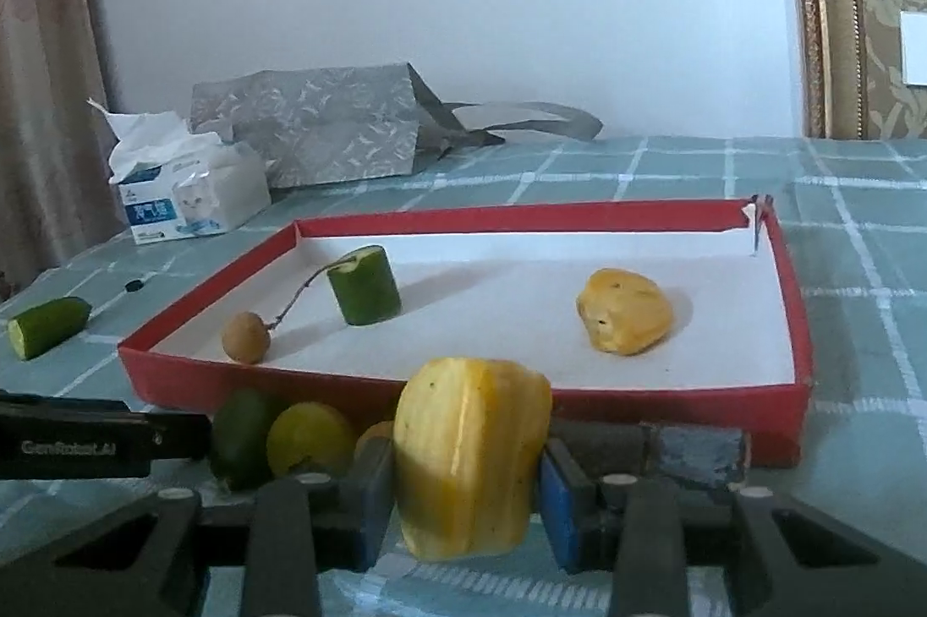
From this photo, how wide is the cucumber stub seen at 363,278? Reply in plain English.
=> The real width of the cucumber stub seen at 363,278 is roughly 34 mm.
which one is more distant the cucumber stub seen at 363,278 or the large yellow fruit chunk seen at 471,423
Reply in plain English.
=> Between the large yellow fruit chunk seen at 471,423 and the cucumber stub seen at 363,278, the one that lies farther from the camera is the cucumber stub.
